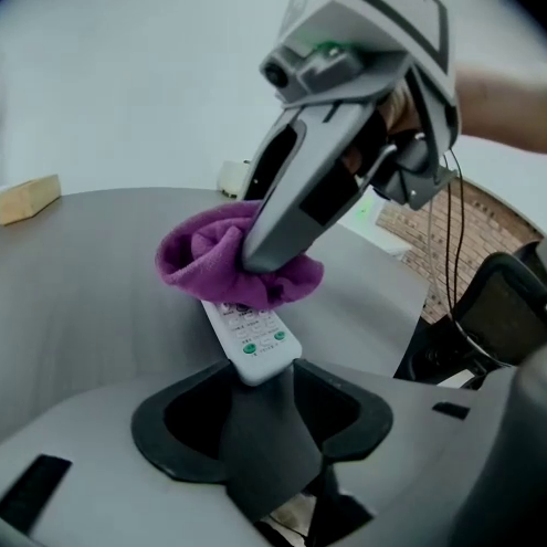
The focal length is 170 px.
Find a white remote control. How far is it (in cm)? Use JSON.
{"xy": [256, 340], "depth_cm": 8.6}
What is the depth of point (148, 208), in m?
0.336
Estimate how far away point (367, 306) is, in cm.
21.0
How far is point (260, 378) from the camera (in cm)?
8.4
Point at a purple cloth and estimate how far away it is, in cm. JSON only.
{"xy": [197, 258], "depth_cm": 10.8}
